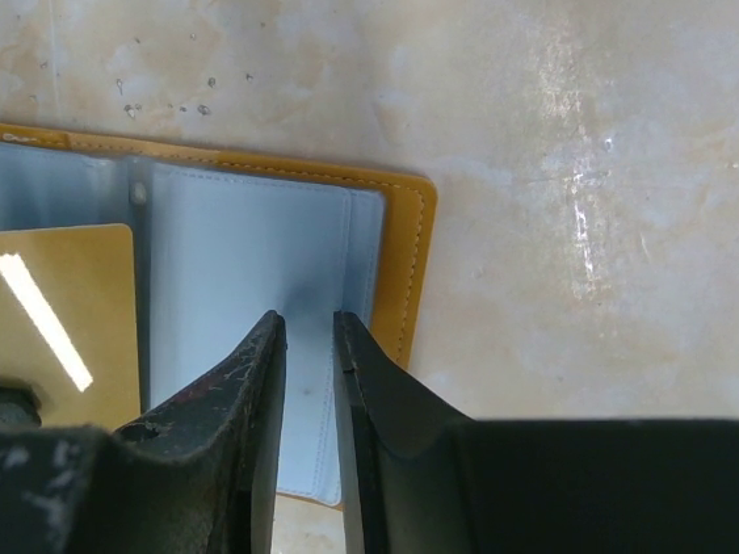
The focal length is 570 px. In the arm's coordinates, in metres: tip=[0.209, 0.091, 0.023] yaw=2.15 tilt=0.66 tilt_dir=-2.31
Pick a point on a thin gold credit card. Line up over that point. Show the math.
Thin gold credit card: at (71, 298)
Where the gripper would land: (315, 312)
Offset right in the picture: about -0.060 m
Offset up in the picture: about 0.007 m
Picture right, in the arm's axes = (cos(yaw), sin(yaw)) = (cos(2.15), sin(2.15)) = (-0.547, 0.837)
Picture up, in the arm's axes = (-sin(yaw), cos(yaw)) = (-0.837, -0.547)
Move = offset right * picture right + offset up * picture up = -0.060 * (-0.547, 0.837) + 0.007 * (-0.837, -0.547) = (0.027, -0.054) m
Target = tip + move = (0.209, 0.091) + (0.027, -0.054) = (0.236, 0.037) m
Length of the move = sqrt(0.027^2 + (-0.054)^2) = 0.060 m
Lined up before moving (within 0.02 m)? 0.060 >= 0.02, so no
